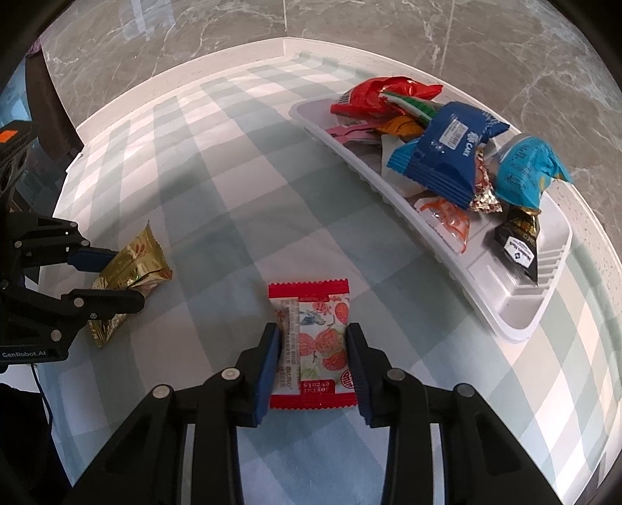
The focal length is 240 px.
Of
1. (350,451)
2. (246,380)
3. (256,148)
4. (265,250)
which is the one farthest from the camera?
(256,148)

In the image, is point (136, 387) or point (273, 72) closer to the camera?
point (136, 387)

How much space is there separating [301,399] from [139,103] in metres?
0.658

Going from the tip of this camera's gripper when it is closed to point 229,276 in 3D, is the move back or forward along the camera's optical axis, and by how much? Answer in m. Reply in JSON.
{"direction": "forward", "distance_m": 0.020}

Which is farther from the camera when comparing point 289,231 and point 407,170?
point 289,231

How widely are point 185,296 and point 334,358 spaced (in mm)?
104

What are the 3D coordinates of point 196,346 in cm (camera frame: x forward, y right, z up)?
(12.8, -7.1, -4.7)

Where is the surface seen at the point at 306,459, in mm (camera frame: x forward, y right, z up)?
(98, -3, -103)

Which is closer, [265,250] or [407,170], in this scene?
[407,170]

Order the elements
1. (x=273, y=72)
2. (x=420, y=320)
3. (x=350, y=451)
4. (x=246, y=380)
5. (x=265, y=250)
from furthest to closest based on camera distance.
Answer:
(x=273, y=72) > (x=265, y=250) > (x=420, y=320) > (x=350, y=451) > (x=246, y=380)

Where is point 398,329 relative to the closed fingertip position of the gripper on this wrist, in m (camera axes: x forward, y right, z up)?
(0.002, 0.050, 0.001)

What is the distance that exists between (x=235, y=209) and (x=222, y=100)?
0.869 ft

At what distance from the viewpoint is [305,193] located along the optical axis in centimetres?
18.1

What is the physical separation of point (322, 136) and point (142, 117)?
0.417 meters

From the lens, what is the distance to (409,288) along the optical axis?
0.468ft

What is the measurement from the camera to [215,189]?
18.8cm

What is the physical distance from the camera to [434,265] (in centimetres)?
14.9

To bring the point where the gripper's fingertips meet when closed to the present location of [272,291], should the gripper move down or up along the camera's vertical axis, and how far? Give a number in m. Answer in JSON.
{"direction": "up", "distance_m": 0.024}

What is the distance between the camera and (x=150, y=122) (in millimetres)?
288

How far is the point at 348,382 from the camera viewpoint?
0.107 m

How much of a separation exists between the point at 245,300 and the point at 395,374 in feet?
0.325

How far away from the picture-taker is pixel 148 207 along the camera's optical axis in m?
0.185

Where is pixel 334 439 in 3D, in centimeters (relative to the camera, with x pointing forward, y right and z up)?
(10.3, 1.2, -9.1)

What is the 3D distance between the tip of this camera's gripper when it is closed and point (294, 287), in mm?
28

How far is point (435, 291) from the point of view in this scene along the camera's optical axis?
0.141 meters

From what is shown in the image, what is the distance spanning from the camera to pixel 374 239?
16.0 cm
